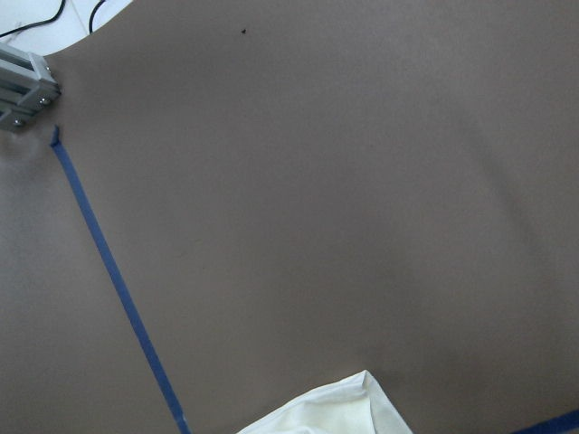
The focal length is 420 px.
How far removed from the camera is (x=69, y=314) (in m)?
0.353

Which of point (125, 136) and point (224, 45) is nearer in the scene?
point (224, 45)

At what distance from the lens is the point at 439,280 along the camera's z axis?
26.7 cm

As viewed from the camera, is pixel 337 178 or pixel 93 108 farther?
pixel 93 108

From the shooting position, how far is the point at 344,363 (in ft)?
0.933

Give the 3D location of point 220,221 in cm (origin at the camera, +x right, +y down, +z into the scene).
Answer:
(-5.3, 0.4, 31.3)

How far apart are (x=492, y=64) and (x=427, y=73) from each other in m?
0.038

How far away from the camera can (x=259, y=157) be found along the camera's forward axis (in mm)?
304

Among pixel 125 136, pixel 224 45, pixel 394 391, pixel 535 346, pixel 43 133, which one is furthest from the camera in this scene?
pixel 43 133

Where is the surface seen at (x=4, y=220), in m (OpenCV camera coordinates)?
(-0.256, 0.004, 0.374)

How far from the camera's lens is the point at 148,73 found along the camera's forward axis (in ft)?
1.086

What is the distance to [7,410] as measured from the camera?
0.372 m

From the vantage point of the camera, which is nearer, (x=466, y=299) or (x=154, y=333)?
(x=466, y=299)

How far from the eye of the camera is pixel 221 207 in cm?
31.2

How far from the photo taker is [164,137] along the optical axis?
327 millimetres

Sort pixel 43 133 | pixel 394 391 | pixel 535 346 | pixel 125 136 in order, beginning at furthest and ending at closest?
1. pixel 43 133
2. pixel 125 136
3. pixel 394 391
4. pixel 535 346

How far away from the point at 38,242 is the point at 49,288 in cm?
4.1

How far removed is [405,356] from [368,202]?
104 mm

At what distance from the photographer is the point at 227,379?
1.016 feet

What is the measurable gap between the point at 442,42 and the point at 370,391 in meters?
0.229

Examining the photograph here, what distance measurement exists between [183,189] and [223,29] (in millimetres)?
124

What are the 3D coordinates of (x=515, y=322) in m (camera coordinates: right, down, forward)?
(0.136, 0.065, 0.254)

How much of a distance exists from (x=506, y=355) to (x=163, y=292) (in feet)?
0.798
